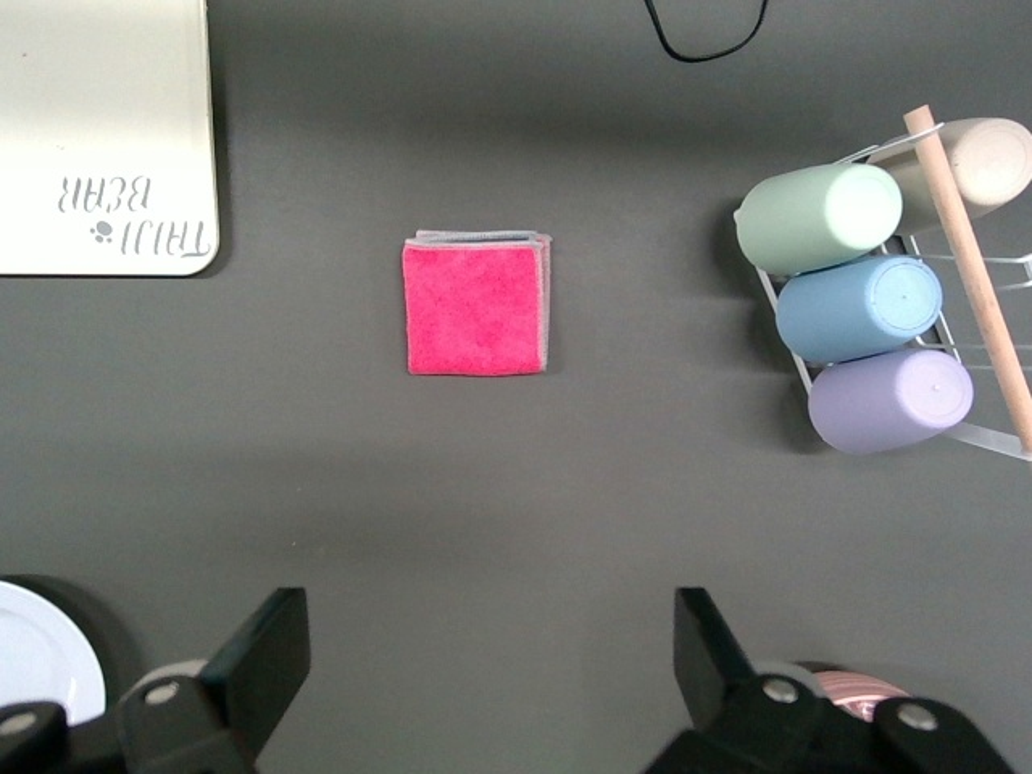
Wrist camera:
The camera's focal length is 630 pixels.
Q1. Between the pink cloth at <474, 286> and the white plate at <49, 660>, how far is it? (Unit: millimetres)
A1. 533 millimetres

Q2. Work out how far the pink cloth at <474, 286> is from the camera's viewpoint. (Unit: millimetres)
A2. 530 millimetres

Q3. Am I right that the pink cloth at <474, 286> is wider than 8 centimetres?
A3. Yes

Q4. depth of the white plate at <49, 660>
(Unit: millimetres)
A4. 582 millimetres

